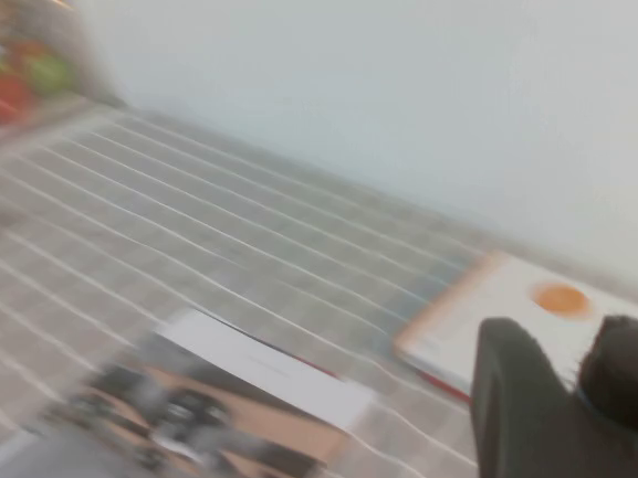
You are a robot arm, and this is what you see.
Give the depth of point x=220, y=53 relative to the camera. Tell me briefly. -> 88.8 cm, roughly.
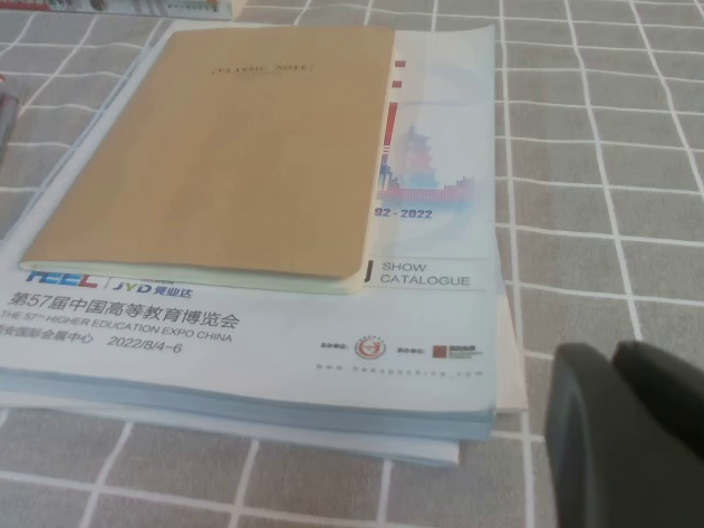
Give the depth of point x=653, y=128 relative to the camera. Tell me briefly. -> 38.8 cm, roughly.
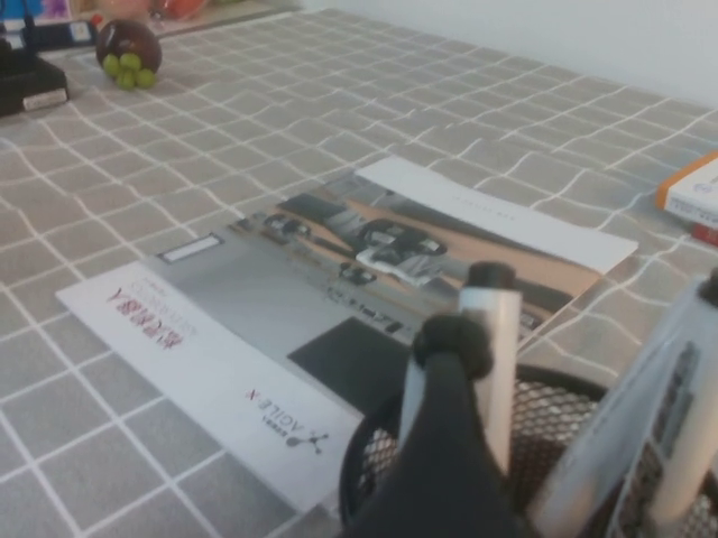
Give the depth of point x=349, y=146 relative to the camera. Tell me briefly. -> 58.8 cm, roughly.
